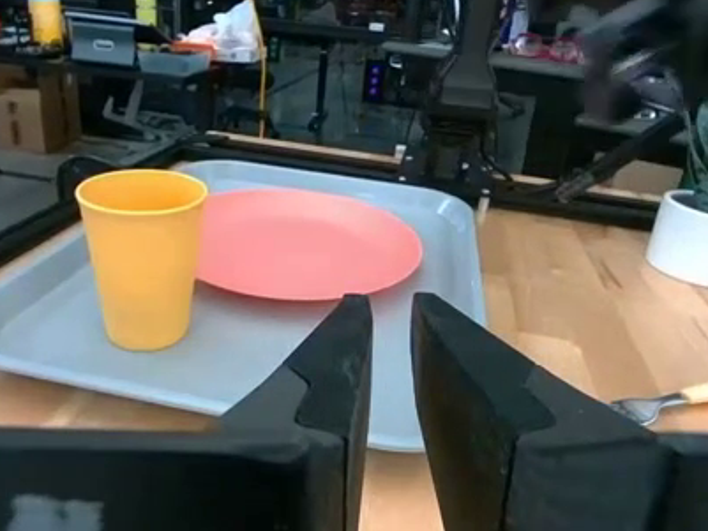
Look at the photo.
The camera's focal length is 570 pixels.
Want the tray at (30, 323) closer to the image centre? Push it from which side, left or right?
left
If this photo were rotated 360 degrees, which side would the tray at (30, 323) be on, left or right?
left
